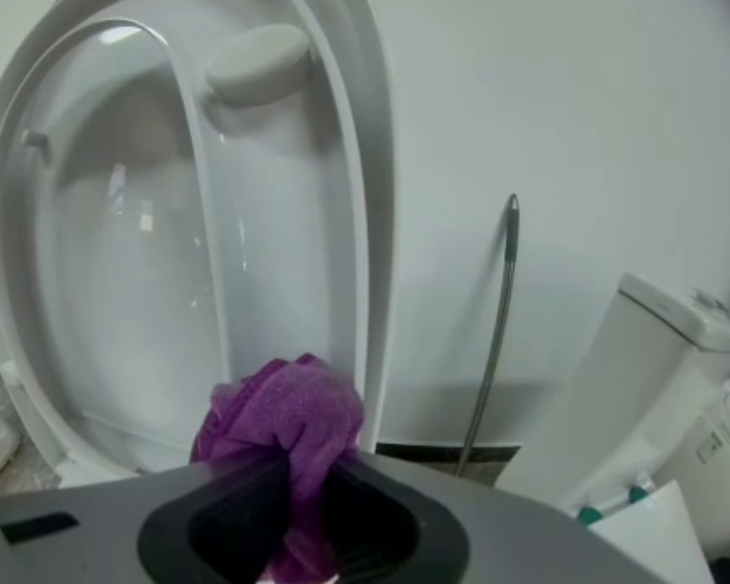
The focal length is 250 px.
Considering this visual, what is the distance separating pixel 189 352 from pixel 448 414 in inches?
26.82

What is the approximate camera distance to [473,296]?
0.519 meters

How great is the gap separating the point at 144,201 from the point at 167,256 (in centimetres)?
4.7

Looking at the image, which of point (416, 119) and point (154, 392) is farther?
point (416, 119)

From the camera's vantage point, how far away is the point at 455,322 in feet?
1.783

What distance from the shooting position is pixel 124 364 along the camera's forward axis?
0.554 ft

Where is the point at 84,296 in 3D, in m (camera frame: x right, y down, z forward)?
(-0.259, -0.004, 0.149)

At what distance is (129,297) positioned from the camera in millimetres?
155

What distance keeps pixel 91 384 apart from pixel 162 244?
21.7cm

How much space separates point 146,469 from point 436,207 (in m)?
0.574

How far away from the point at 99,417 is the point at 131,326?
183 mm

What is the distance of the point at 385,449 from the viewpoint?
74.0cm

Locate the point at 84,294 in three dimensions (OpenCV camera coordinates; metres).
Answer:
(-0.259, -0.006, 0.148)

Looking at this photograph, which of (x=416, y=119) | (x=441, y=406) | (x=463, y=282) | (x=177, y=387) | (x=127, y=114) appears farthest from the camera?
(x=441, y=406)

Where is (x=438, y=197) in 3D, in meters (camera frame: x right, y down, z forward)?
(0.132, -0.165, 0.445)

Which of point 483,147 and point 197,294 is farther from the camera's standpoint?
point 483,147

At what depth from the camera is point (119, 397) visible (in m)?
0.178

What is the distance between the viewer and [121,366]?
6.65 inches

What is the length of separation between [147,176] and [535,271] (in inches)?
24.30

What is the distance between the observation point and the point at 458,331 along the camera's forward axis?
0.552 meters

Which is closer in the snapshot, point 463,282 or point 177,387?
point 177,387

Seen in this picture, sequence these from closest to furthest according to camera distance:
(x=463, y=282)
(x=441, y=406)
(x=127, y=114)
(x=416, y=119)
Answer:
(x=127, y=114) < (x=416, y=119) < (x=463, y=282) < (x=441, y=406)

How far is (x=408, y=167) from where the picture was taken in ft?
1.396
